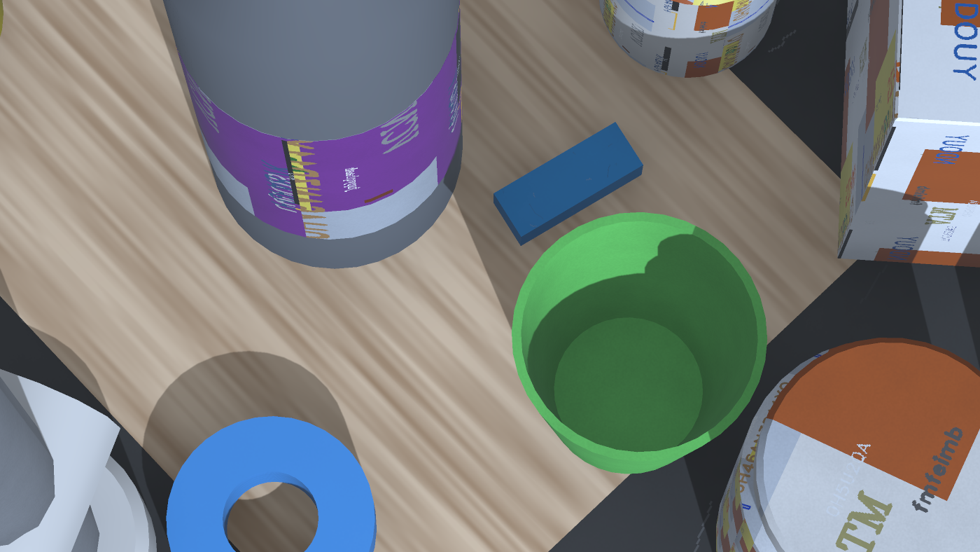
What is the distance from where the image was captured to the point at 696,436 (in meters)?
1.06

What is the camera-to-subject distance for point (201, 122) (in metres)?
1.04

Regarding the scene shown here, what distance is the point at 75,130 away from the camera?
1.15 meters

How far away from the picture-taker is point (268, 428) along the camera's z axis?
1.10 metres

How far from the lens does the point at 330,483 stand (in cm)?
109.7

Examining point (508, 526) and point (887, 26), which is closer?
point (887, 26)

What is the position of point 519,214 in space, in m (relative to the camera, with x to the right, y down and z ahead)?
(0.010, -0.021, 1.126)

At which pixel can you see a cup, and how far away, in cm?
(638, 340), 112.4 cm

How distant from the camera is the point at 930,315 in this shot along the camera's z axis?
1131 mm

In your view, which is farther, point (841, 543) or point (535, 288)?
point (535, 288)

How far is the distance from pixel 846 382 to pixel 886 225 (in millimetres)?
114

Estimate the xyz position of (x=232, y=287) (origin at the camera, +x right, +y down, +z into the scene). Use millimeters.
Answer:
(-89, 4, 1133)

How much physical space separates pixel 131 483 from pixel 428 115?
6.66 inches

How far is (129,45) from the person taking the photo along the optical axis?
1.15m

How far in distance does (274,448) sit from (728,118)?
0.20m

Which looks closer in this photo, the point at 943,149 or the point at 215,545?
the point at 943,149

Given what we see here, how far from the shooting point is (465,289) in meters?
1.13

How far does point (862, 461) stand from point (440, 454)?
0.19 m
